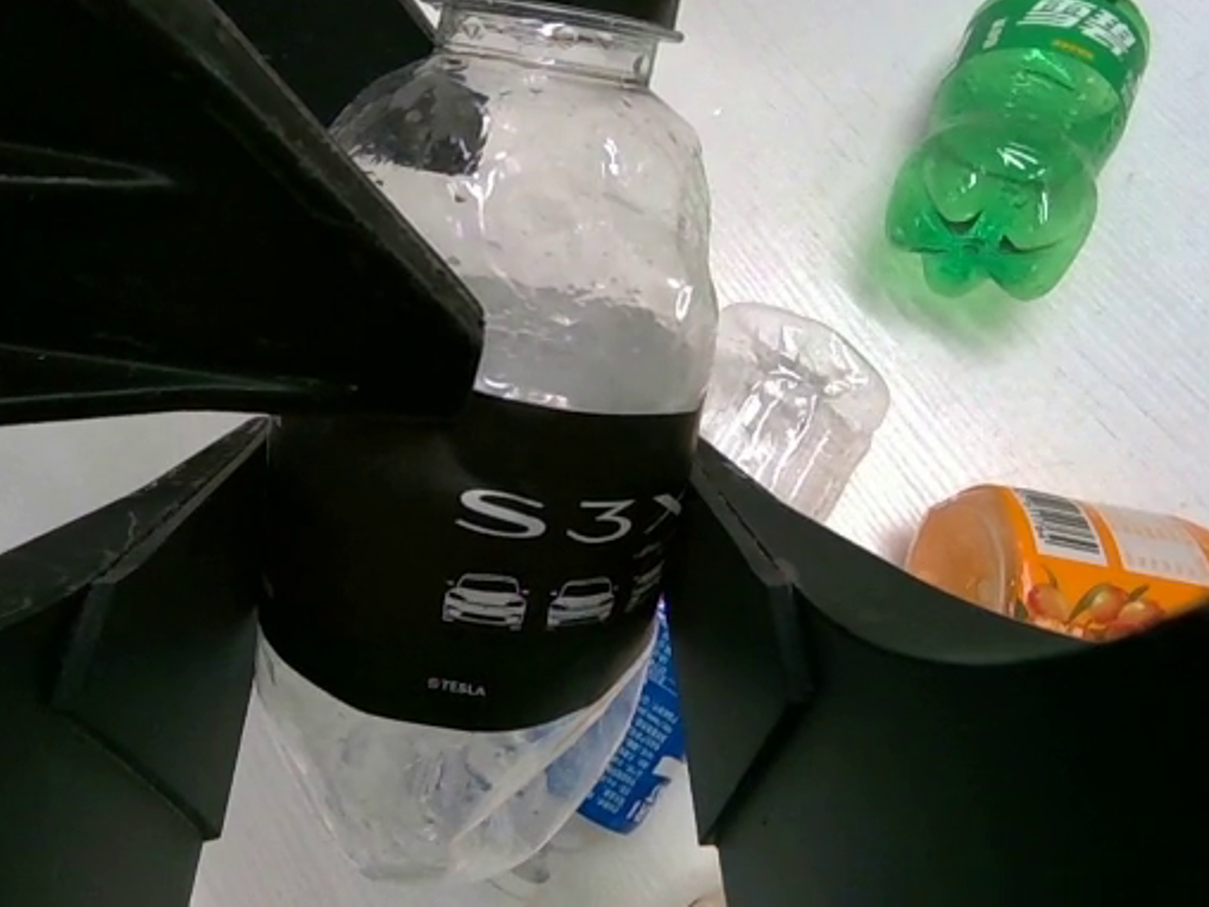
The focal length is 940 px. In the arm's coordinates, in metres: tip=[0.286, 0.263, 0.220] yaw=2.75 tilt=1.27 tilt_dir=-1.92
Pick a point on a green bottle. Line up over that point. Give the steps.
Green bottle: at (993, 203)
Where the gripper would land: (470, 453)
Offset right in the picture: about 0.140 m
Offset up in the picture: about 0.112 m
Picture right, in the arm's axes = (cos(yaw), sin(yaw)) = (cos(2.75), sin(2.75)) = (-0.924, 0.382)
Picture up, in the arm's axes = (-sin(yaw), cos(yaw)) = (-0.382, -0.924)
Move = offset right * picture right + offset up * picture up = 0.140 * (-0.924, 0.382) + 0.112 * (-0.382, -0.924) = (-0.172, -0.050) m
New position = tip + move = (0.286, 0.263) + (-0.172, -0.050) = (0.114, 0.213) m
Distance to move = sqrt((-0.172)^2 + (-0.050)^2) = 0.179 m
Lined up before the move (within 0.02 m)? 0.179 >= 0.02, so no
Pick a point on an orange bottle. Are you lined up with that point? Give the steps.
Orange bottle: at (1072, 567)
Where the gripper would land: (470, 453)
Offset right in the picture: about 0.138 m
Offset up in the picture: about -0.002 m
Picture right, in the arm's axes = (cos(yaw), sin(yaw)) = (cos(2.75), sin(2.75)) = (-0.924, 0.382)
Picture up, in the arm's axes = (-sin(yaw), cos(yaw)) = (-0.382, -0.924)
Move = offset right * picture right + offset up * picture up = 0.138 * (-0.924, 0.382) + (-0.002) * (-0.382, -0.924) = (-0.127, 0.055) m
New position = tip + move = (0.286, 0.263) + (-0.127, 0.055) = (0.159, 0.318) m
Distance to move = sqrt((-0.127)^2 + 0.055^2) = 0.138 m
Lined up (within 0.02 m)? 0.138 >= 0.02, so no
